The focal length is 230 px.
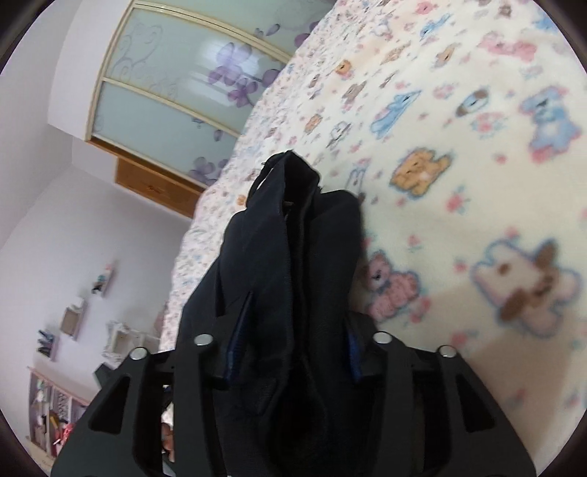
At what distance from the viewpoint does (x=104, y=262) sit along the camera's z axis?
2057 mm

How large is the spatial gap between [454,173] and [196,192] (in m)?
2.569

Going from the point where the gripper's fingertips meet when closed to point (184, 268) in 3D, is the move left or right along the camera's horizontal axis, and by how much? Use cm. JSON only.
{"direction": "left", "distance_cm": 47.2}

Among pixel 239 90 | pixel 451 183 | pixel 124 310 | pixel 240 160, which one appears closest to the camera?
pixel 451 183

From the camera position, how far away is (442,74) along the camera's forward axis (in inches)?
4.05

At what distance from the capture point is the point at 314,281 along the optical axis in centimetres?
10.3

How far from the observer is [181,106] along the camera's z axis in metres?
1.665

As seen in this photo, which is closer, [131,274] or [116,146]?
[116,146]

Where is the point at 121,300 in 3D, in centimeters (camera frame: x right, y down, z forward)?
(-198.4, 70.7, 198.2)

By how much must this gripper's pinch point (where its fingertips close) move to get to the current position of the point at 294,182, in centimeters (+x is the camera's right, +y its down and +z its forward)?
(-0.1, -7.2, 1.1)

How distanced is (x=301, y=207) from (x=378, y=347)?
0.085 meters

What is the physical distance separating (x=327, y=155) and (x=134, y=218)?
3438 mm

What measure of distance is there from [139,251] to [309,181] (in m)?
3.120

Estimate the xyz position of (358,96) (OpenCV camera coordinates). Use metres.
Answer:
(0.069, -0.152, 0.201)

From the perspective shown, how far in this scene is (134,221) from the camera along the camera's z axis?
2.678 m

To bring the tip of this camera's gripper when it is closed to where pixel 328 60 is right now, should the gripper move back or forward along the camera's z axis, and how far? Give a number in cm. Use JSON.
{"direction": "forward", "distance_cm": 24.7}

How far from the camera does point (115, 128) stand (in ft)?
5.423

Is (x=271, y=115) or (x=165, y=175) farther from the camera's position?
(x=165, y=175)

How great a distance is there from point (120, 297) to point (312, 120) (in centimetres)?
279.2

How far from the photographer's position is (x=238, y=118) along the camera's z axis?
1837 millimetres

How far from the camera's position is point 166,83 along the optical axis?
1.459 m

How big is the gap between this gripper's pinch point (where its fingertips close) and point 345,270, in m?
0.039

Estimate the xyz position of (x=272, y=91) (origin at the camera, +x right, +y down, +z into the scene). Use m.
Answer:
(-0.095, -0.654, 0.851)

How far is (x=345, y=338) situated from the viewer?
84mm

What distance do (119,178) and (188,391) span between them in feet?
12.343

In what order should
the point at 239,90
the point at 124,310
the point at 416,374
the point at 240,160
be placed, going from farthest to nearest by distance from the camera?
the point at 124,310, the point at 239,90, the point at 240,160, the point at 416,374

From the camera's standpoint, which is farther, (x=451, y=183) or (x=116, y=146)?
(x=116, y=146)
